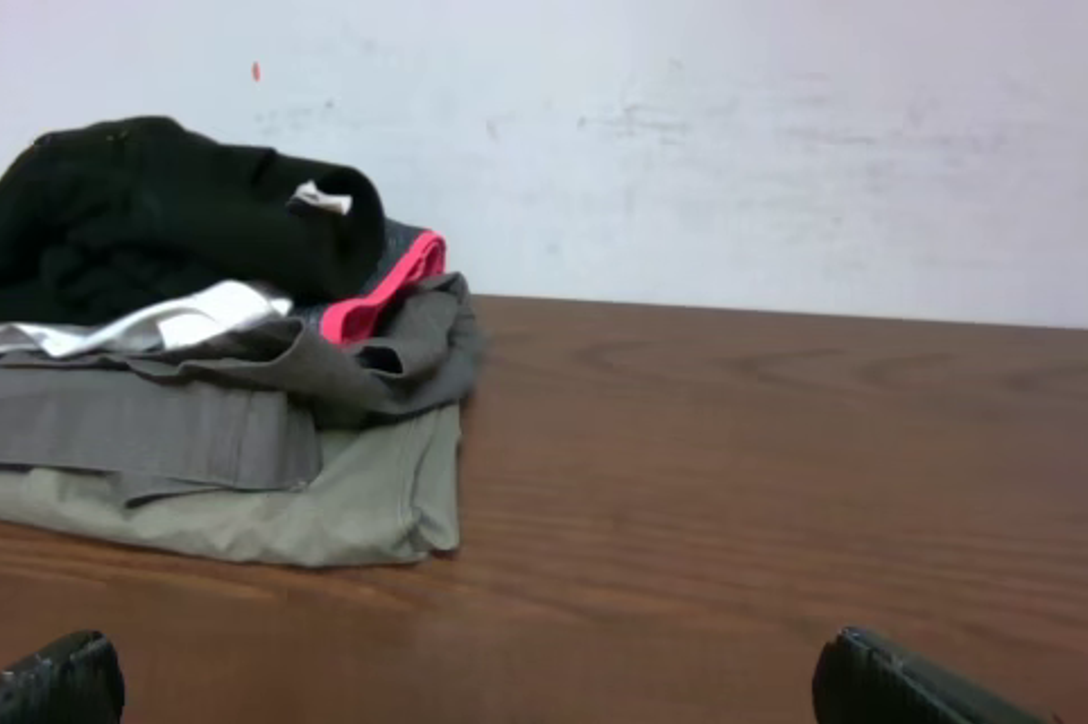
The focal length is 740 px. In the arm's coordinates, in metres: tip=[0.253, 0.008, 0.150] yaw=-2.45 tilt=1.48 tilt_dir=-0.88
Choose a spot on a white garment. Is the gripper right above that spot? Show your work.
White garment: at (62, 338)
Going straight down, the gripper lands: below the picture
Gap right in the picture ≈ -0.196 m
Gap up in the picture ≈ 0.259 m
Picture right, in the arm's axes = (cos(yaw), sin(yaw)) = (cos(-2.45), sin(-2.45)) = (-0.770, -0.638)
Picture up, in the arm's axes = (-sin(yaw), cos(yaw)) = (0.638, -0.770)
Move = gap right · picture right + gap up · picture up = -0.196 · (-0.770, -0.638) + 0.259 · (0.638, -0.770) = (0.316, -0.074) m
Target = tip + move = (0.253, 0.008) + (0.316, -0.074) = (0.569, -0.066) m
Distance to move = √(0.316² + (-0.074)²) = 0.325 m
Lined up (within 0.02 m)? 0.325 ≥ 0.02, so no
